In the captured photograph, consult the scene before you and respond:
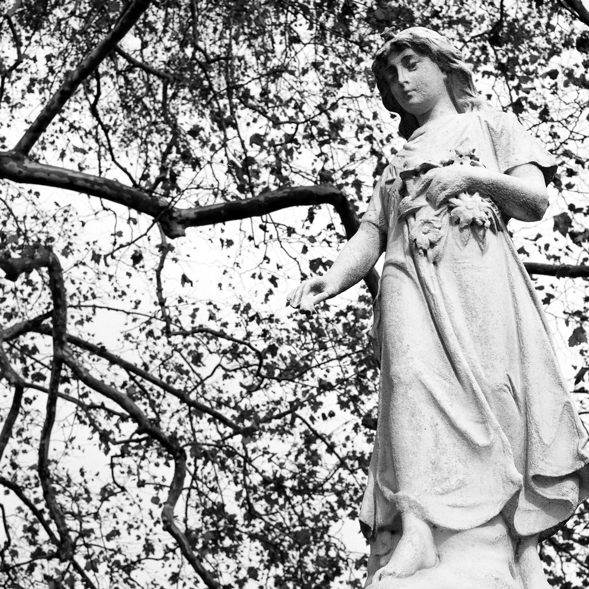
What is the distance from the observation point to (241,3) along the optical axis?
36.0 ft

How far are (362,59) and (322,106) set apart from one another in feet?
1.79

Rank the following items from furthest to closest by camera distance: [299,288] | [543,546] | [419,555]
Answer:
1. [543,546]
2. [299,288]
3. [419,555]

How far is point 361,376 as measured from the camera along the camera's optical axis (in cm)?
1166

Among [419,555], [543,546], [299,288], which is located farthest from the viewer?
[543,546]

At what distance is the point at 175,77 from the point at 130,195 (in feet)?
7.04

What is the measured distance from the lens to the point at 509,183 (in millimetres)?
4863

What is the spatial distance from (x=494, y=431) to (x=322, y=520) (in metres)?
7.51

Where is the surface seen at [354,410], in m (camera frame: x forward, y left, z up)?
(11.58, -0.55, -1.06)

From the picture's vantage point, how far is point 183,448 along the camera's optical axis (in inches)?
436

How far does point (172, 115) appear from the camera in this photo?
11.8m

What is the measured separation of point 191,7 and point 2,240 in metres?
2.80

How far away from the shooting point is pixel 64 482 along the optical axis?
12.3 m

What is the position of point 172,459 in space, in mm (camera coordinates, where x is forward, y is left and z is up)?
(11601, 1125, -1513)

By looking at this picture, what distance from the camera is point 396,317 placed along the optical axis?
183 inches

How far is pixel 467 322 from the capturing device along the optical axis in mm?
4566

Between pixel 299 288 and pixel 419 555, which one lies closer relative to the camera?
pixel 419 555

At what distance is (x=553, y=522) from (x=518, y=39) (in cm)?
731

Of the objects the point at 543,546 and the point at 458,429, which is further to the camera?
the point at 543,546

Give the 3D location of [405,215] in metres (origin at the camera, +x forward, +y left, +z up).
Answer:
(4.94, -0.43, 0.31)

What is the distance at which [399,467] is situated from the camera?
4302mm

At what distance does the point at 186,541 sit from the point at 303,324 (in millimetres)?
2466

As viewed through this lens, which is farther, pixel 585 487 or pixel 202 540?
pixel 202 540
